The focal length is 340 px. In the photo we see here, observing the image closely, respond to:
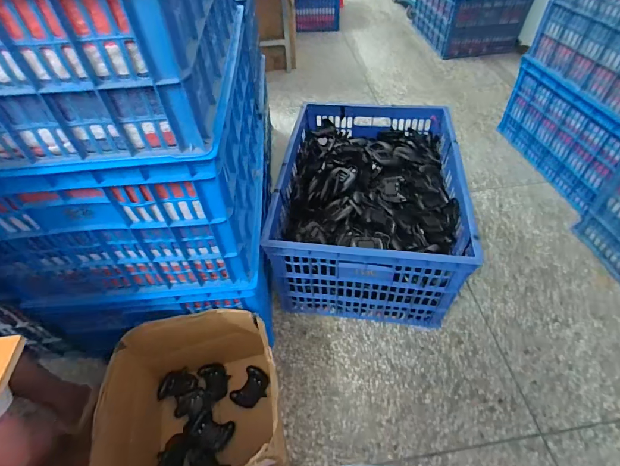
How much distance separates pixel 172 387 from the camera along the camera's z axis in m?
1.14

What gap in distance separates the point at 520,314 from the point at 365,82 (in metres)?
2.03

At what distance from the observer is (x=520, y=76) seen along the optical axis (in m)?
1.80

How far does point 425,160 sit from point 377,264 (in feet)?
1.82

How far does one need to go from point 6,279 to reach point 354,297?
3.203 ft

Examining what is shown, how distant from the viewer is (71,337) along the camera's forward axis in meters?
1.17

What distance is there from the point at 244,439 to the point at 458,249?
88.9 cm

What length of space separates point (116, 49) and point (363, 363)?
111.4 centimetres

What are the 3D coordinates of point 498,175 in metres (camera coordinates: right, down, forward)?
(0.984, -0.300, 1.792)

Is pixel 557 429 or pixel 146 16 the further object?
pixel 557 429

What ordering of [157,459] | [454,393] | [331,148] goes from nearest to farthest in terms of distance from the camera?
[157,459], [454,393], [331,148]

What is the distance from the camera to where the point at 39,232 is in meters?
0.71

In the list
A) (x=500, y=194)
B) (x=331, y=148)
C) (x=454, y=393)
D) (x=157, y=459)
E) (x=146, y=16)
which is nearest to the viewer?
(x=146, y=16)

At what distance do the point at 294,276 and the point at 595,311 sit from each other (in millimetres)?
1210

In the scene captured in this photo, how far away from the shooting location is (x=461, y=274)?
1.00 metres

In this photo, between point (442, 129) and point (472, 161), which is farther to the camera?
point (472, 161)

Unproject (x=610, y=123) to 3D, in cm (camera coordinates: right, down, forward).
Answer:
(120.9, -44.2, 138.2)

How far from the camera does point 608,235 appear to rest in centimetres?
142.7

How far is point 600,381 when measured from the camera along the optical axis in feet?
3.83

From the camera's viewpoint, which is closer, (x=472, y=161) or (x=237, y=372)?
(x=237, y=372)

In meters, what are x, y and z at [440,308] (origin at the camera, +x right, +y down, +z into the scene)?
(0.454, 0.264, 1.194)

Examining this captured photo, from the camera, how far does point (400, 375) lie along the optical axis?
117.4cm

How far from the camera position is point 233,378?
1154 millimetres
